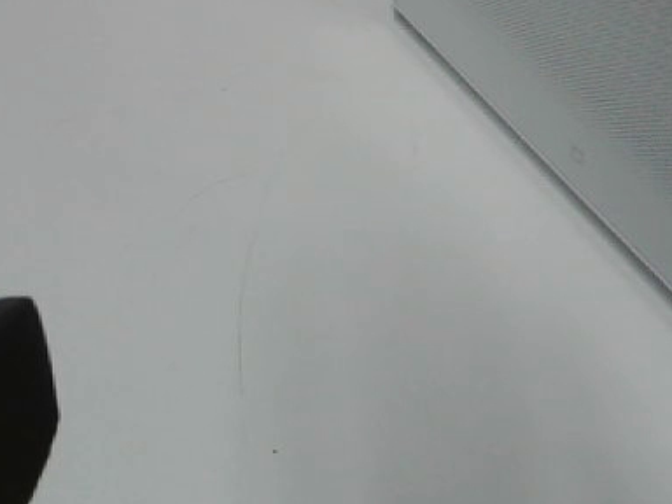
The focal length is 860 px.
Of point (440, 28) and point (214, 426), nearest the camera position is point (214, 426).
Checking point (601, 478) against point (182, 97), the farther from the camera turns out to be point (182, 97).
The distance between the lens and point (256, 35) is 53 cm.
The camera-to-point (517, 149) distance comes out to 47 cm.
